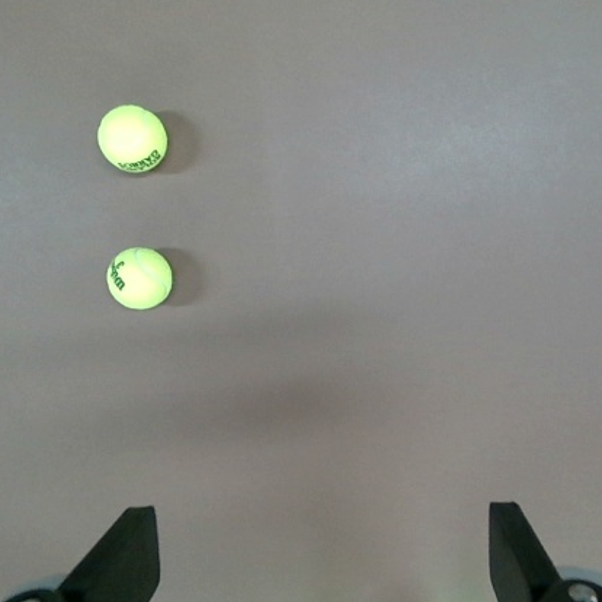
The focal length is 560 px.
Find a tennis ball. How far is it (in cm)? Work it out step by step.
Location: (133, 135)
Endpoints: (98, 138), (166, 138)
Apparent span = 166 − 98 = 68 px
True span ≈ 6.7 cm
Distance = focal length × true span ÷ apparent span = 560 × 6.7 ÷ 68 = 55.2 cm
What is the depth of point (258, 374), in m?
0.67
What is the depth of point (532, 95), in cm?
61.4
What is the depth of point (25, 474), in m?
0.69
